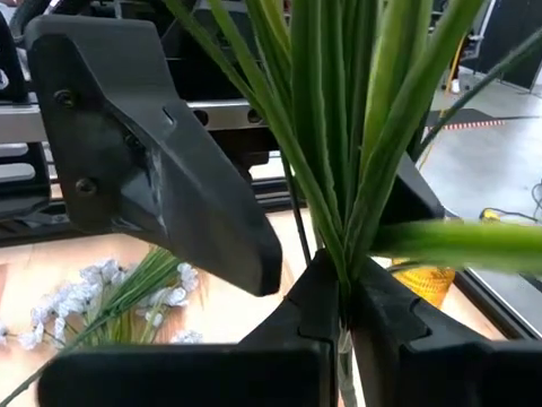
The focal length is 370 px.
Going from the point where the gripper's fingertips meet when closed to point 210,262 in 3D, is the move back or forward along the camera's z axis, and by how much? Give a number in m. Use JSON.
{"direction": "back", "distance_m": 0.028}

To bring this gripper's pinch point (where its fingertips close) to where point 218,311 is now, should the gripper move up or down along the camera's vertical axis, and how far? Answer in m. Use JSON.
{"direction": "down", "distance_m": 0.098}

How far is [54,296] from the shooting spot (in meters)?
0.404

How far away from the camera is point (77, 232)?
48.5 centimetres

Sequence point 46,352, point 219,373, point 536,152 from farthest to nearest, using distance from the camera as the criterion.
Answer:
1. point 536,152
2. point 46,352
3. point 219,373

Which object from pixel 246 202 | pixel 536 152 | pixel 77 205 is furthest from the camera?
pixel 536 152

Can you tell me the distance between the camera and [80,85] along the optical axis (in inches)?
3.65

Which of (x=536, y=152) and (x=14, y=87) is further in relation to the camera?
(x=536, y=152)

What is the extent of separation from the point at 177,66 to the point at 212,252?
2.98 inches

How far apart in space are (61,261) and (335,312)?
1.535ft

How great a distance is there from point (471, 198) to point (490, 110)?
237.3cm

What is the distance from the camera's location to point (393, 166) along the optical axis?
3.23 inches

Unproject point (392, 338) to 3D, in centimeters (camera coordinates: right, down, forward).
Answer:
(2.0, 2.3, 5.9)

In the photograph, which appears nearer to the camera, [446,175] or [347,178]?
[347,178]

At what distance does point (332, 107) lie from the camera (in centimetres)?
8.4

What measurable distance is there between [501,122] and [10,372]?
4441mm

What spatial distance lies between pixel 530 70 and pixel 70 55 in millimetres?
6236

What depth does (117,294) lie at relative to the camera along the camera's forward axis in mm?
386

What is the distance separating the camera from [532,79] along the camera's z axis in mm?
4710

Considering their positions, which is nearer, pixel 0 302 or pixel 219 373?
pixel 219 373

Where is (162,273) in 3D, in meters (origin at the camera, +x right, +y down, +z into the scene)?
(-0.120, 0.077, 0.414)

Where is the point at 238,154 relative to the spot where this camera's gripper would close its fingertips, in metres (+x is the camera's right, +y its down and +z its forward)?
(-0.033, -0.038, 0.036)

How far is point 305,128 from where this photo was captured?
0.083 m

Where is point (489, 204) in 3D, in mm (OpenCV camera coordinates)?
(1474, 3, 2306)

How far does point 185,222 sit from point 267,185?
512 mm

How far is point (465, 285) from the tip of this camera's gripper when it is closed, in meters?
0.403

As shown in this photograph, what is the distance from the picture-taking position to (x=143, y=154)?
0.334 ft
